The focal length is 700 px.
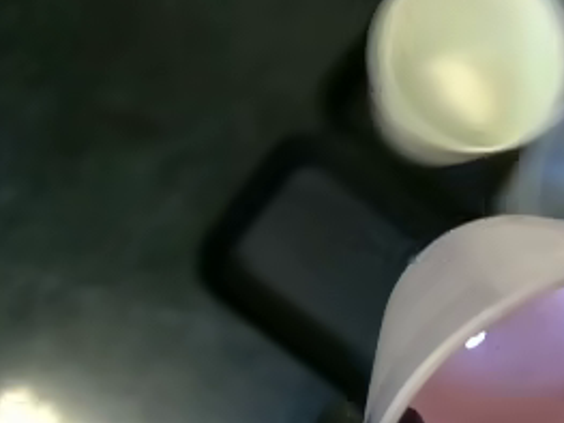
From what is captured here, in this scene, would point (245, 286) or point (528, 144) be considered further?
point (245, 286)

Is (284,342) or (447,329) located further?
(284,342)

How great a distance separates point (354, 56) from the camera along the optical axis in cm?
35.2

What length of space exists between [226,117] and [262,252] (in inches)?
2.73

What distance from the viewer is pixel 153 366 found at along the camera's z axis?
1.086ft

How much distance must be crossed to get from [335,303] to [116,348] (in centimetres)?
10.6

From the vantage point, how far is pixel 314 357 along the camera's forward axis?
33.0 cm

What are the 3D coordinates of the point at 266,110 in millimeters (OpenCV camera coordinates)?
(-7, -50, 349)

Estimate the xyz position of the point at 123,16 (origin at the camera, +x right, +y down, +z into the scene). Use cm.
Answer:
(-7.8, -9.7, 35.6)

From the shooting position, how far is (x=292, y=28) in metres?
0.35

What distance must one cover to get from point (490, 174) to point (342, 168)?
7.4cm

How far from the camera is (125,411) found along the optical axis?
32.8 centimetres

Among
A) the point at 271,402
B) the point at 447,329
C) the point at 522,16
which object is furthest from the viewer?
the point at 271,402

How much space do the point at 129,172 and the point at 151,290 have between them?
5.8 cm

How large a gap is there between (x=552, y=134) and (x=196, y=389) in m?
0.20

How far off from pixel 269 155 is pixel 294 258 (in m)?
0.05

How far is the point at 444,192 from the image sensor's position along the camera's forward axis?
34.1 cm

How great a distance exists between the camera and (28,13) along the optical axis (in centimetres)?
35.6

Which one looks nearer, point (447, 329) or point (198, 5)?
point (447, 329)

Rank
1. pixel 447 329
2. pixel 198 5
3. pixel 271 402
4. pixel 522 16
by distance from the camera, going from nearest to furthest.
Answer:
1. pixel 447 329
2. pixel 522 16
3. pixel 271 402
4. pixel 198 5

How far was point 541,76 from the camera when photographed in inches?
10.35

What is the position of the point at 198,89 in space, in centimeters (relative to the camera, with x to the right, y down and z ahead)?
(-4.0, -6.0, 35.0)

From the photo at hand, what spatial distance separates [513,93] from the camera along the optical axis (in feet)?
0.87
